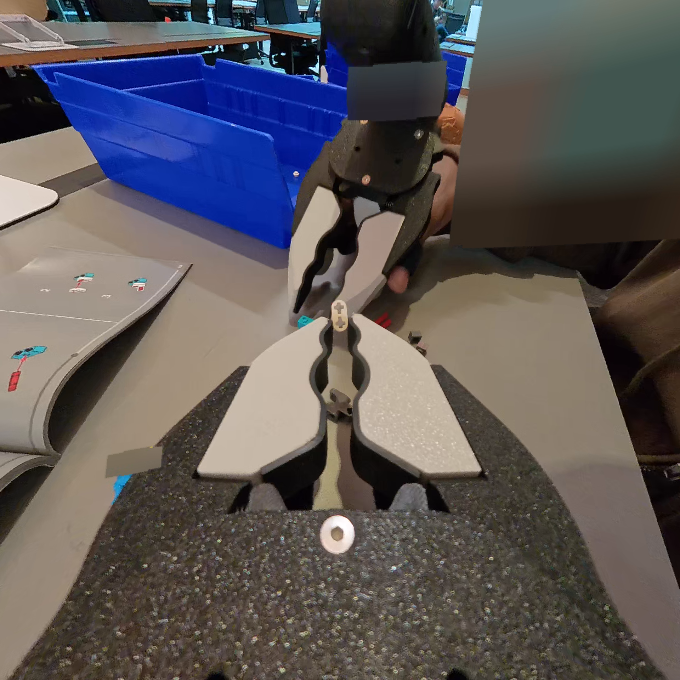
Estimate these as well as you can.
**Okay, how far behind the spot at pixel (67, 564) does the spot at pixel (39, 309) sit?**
Around 7.1 cm.

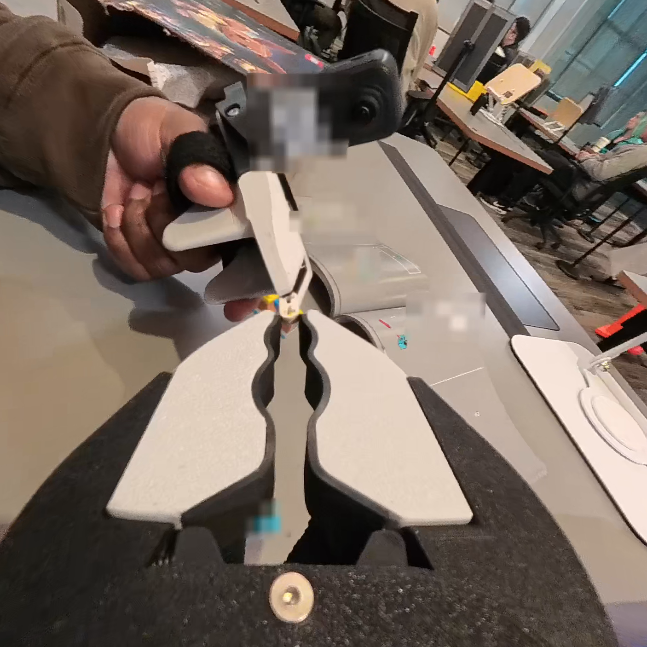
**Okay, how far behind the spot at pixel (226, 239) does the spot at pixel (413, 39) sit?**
Around 174.7 cm.

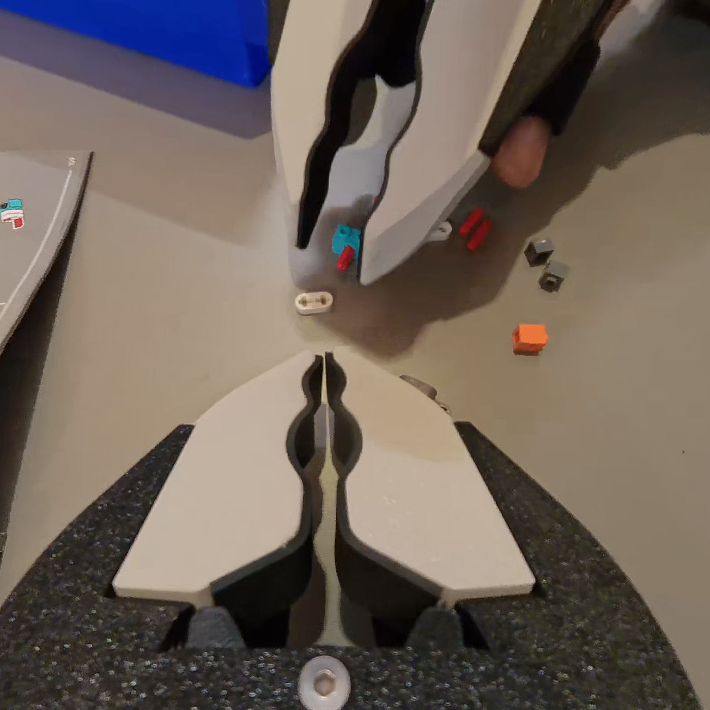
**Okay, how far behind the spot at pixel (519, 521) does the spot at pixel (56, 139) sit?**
Around 14.2 cm.

